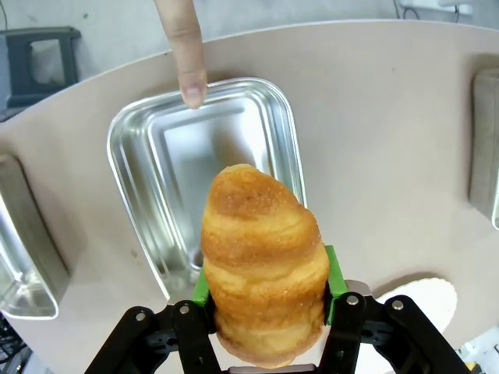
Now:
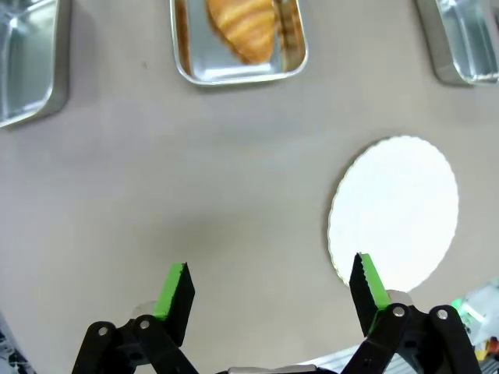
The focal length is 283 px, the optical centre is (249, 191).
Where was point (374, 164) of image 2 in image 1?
hidden
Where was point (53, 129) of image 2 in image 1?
[67, 295]
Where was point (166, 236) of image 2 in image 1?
hidden
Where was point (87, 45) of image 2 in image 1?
[64, 226]
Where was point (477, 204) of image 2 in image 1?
[478, 296]
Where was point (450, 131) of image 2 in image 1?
[468, 250]
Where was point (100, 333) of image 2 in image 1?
on the gripper
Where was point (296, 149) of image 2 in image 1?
hidden
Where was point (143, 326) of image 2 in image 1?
on the gripper
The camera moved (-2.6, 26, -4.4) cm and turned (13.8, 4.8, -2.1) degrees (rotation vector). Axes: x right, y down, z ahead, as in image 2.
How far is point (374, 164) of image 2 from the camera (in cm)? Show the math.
Same point in image 1: hidden, so can't triangulate
Estimated depth ≈ 31.9 cm
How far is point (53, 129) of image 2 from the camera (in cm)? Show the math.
Same point in image 1: (67, 295)
Lens distortion: too large to triangulate
Estimated depth ≈ 27.4 cm
